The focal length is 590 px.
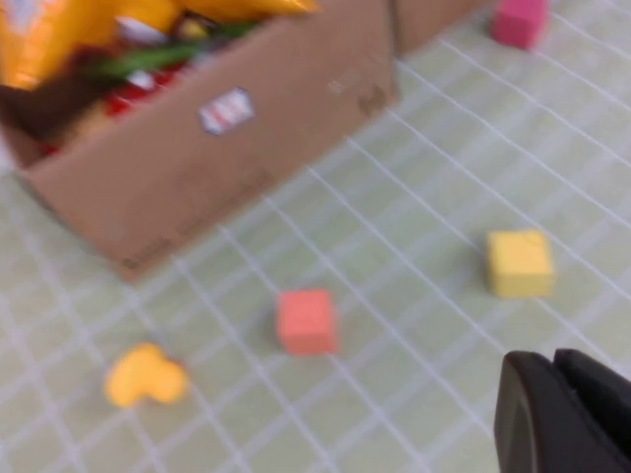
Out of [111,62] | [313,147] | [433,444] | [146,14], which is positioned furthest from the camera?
[313,147]

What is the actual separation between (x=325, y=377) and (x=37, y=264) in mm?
293

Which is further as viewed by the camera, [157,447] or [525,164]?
[525,164]

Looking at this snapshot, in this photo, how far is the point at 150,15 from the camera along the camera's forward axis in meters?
0.442

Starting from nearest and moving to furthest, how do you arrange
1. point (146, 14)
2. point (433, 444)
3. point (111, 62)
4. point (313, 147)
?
1. point (433, 444)
2. point (146, 14)
3. point (111, 62)
4. point (313, 147)

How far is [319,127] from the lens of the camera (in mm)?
522

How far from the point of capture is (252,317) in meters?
0.478

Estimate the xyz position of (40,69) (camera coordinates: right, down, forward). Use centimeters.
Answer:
(-17.7, -11.5, 39.3)

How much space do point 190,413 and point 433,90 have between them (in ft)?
1.216

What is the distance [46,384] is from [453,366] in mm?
317

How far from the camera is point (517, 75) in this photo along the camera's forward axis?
0.571 metres

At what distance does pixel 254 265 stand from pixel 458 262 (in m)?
0.168

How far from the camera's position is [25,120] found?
56.3 cm

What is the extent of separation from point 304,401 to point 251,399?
40 millimetres

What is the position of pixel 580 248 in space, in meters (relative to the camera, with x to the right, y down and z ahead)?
(0.205, 0.003, 0.459)

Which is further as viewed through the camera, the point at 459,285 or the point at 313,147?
the point at 313,147

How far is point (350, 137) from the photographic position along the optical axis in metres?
0.557

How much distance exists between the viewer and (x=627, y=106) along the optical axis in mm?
526

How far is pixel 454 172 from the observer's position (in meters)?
0.521

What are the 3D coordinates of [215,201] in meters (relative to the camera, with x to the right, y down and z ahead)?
(-0.082, -0.037, 0.505)

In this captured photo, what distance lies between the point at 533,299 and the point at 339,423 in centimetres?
17.0

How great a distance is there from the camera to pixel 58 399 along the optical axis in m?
0.469
